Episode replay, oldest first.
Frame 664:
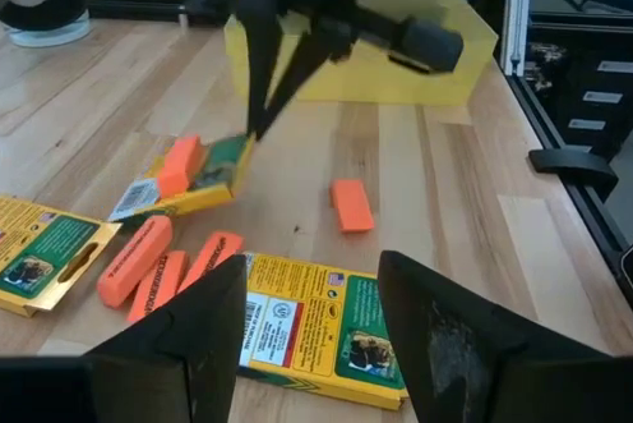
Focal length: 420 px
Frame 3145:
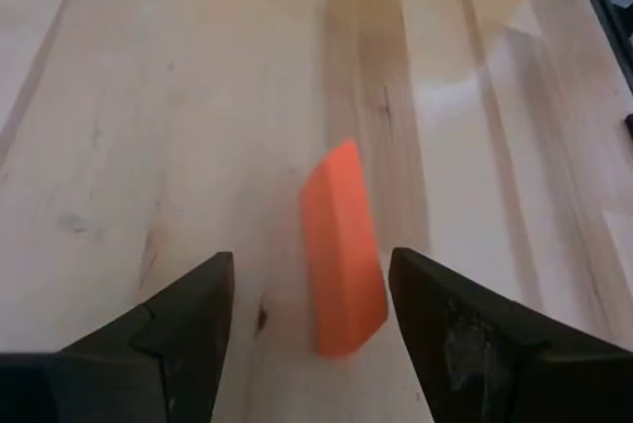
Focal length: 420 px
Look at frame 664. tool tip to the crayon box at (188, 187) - 7.0 inches
